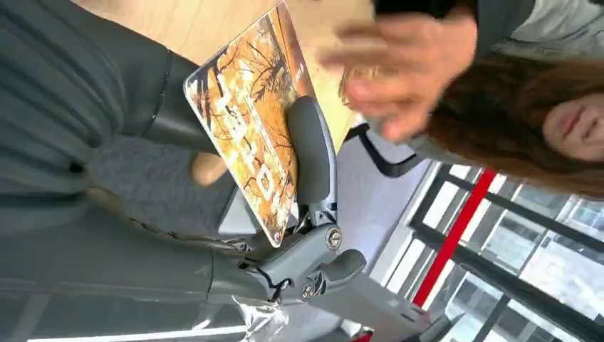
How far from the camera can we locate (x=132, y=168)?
108.9cm

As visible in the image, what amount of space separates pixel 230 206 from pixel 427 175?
1.857 metres

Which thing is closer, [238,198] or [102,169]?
[102,169]

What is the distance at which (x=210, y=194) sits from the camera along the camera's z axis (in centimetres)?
135.4

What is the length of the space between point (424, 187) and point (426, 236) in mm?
414

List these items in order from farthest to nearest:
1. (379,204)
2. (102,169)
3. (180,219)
(379,204), (180,219), (102,169)

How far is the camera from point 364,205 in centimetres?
222.2

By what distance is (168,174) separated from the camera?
1184 mm

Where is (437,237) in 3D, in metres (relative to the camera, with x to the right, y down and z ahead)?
(1.077, 0.512, 2.444)

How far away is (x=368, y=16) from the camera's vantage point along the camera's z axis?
0.480 metres

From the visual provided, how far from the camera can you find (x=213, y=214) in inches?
55.84

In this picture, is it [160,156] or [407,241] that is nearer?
[160,156]

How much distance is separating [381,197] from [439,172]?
2.093 feet

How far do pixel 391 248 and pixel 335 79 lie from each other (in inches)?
96.07

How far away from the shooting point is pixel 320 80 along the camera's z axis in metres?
0.474

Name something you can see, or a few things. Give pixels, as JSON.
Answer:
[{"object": "card", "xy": [250, 136]}]

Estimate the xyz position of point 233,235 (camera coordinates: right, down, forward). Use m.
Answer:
(-0.340, 0.306, 1.516)

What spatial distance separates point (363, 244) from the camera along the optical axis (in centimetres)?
249.2
